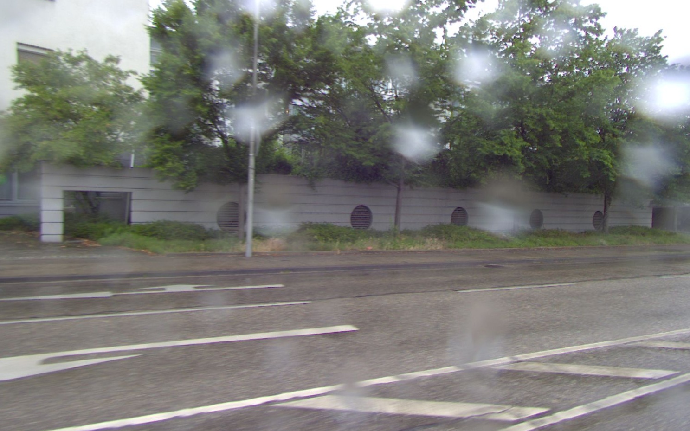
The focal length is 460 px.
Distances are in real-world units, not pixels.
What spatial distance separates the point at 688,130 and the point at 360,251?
53.4ft

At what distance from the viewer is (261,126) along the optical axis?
42.4 ft

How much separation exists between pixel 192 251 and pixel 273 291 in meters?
4.68

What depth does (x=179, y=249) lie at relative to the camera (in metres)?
11.5

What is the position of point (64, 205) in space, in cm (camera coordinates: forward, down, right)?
(1549, -33, -951)

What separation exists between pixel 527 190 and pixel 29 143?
20.4 m

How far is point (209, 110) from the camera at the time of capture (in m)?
12.6

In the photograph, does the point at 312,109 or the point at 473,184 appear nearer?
the point at 312,109

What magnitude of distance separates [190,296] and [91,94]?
6.29 metres

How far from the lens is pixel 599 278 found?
1014cm

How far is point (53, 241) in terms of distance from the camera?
40.7ft

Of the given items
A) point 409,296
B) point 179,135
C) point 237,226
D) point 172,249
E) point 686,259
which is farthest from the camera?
point 686,259

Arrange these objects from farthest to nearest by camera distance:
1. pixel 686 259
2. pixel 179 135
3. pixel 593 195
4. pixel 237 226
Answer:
pixel 593 195 → pixel 686 259 → pixel 237 226 → pixel 179 135

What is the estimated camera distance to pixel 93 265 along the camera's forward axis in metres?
9.36

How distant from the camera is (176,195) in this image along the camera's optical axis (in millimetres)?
14203

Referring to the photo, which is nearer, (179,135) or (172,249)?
(172,249)

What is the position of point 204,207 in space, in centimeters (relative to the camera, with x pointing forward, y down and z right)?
(1465, -26, -449)

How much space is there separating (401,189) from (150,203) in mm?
9388

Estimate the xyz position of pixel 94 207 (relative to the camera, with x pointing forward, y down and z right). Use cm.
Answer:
(1480, -25, -812)

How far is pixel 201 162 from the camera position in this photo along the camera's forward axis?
1257 cm

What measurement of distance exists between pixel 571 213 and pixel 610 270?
43.8 feet

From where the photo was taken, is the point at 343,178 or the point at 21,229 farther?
the point at 343,178

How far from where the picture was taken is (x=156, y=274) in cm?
932
